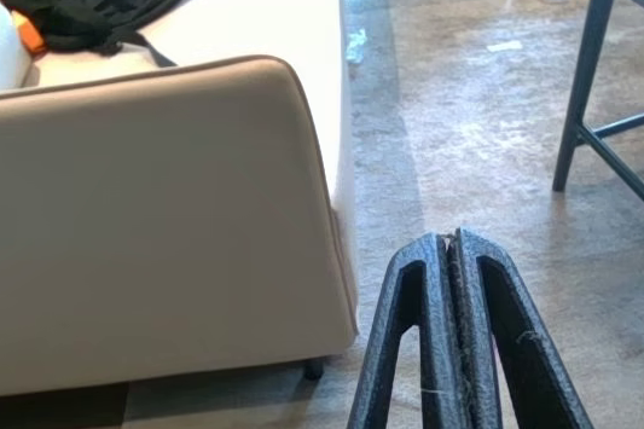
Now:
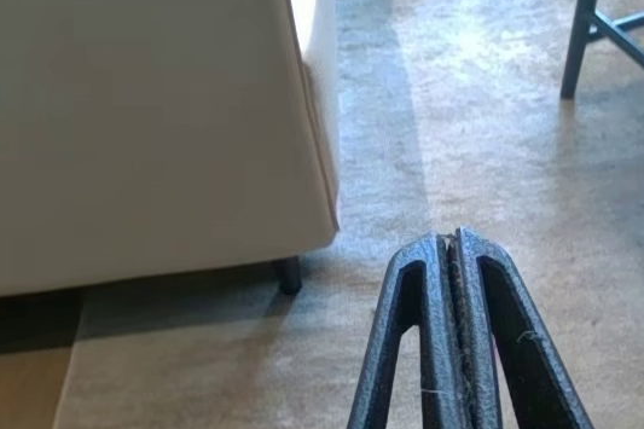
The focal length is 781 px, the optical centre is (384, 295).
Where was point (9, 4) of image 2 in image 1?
[92, 180]
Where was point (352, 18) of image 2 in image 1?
[362, 103]
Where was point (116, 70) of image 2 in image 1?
[177, 225]
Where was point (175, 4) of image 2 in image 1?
[230, 178]
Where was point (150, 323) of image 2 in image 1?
[190, 405]
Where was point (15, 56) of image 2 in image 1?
[94, 215]
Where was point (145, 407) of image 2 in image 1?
out of view
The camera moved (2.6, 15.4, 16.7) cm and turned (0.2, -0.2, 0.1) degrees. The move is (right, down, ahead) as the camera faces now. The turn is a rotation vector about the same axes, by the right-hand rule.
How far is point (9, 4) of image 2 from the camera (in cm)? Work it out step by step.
Match in image 1: (92, 180)
Lens distortion: small
With the camera's turn undone = (92, 180) rotated by (-0.2, 0.2, -0.1) degrees = (95, 183)
Disparity in y = 183 - 4 = 179 px
Pixels from centre = 183 - 295 = -112 px
Depth = (focal length · move down - pixels from centre · move ahead) / disparity = (781 · 15.4 - (-112) · 16.7) / 179 = (12027.4 - (-1870.4)) / 179 = 13897.8 / 179 = 77.6 cm
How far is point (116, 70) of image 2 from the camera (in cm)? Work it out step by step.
Match in image 1: (177, 225)
Lens distortion: small
With the camera's turn undone = (177, 225) rotated by (-0.2, 0.2, -0.1) degrees = (180, 228)
Disparity in y = 228 - 70 = 158 px
Pixels from centre = 228 - 295 = -67 px
Depth = (focal length · move down - pixels from centre · move ahead) / disparity = (781 · 15.4 - (-67) · 16.7) / 158 = (12027.4 - (-1118.9)) / 158 = 13146.3 / 158 = 83.2 cm
